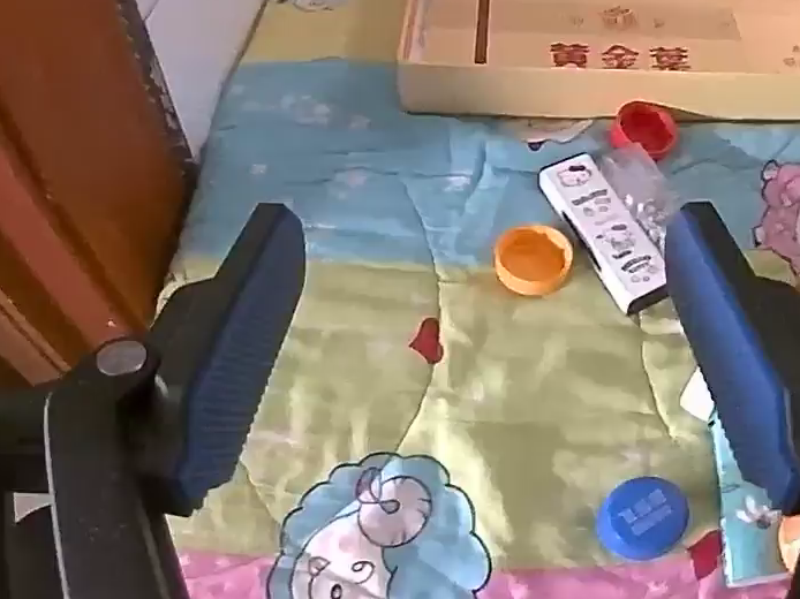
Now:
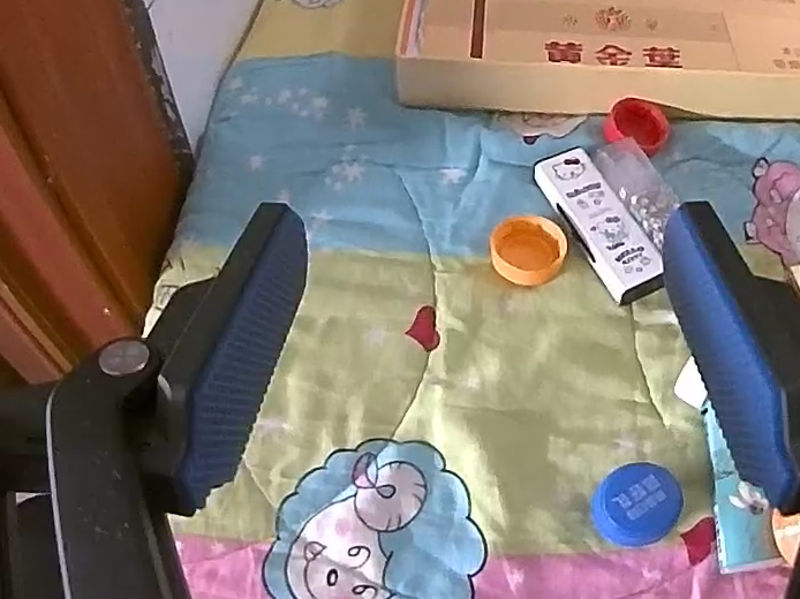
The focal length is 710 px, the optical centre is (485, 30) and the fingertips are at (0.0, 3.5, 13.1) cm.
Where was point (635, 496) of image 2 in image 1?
[641, 511]
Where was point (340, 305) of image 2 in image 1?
[344, 318]
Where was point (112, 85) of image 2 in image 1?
[110, 97]
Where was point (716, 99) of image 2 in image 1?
[725, 100]
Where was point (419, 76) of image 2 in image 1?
[421, 81]
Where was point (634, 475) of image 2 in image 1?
[640, 489]
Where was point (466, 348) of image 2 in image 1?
[470, 361]
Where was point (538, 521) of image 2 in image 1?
[543, 535]
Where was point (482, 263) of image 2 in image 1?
[486, 273]
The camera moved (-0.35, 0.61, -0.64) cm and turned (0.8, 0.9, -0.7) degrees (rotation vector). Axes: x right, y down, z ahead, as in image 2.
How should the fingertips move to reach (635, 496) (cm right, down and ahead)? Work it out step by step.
In image 1: (641, 511)
Lens distortion: too large to triangulate
Depth ≈ 19.2 cm
Right of the camera ≈ 4.9 cm
Down from the camera ≈ 15.3 cm
From the fingertips = (right, down, depth) − fingertips = (4.9, 15.3, 19.2) − (0.0, 3.5, 13.1) = (4.9, 11.8, 6.1) cm
Between the fingers? no
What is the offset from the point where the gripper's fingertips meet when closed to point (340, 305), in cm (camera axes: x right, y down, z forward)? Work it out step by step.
In image 1: (344, 318)
Lens distortion: large, but it has little effect on this depth
Without the rotation = (344, 318) rotated by (-0.8, -0.9, 0.7) degrees = (328, 329)
Parallax in y = 329 − 305 = 24 px
Pixels from centre = 329 − 30 = 299 px
Depth = (focal length × move down − pixels from centre × move ahead) / parallax = (710 × 0.61 − 299 × (-0.64)) / 24 = (433.1 − (-191.36)) / 24 = 624.46 / 24 = 26.0 cm
Right of the camera ≈ -5.7 cm
Down from the camera ≈ 10.8 cm
From the fingertips = (right, down, depth) − fingertips = (-5.7, 10.8, 26.0) − (0.0, 3.5, 13.1) = (-5.7, 7.3, 12.9) cm
Between the fingers? no
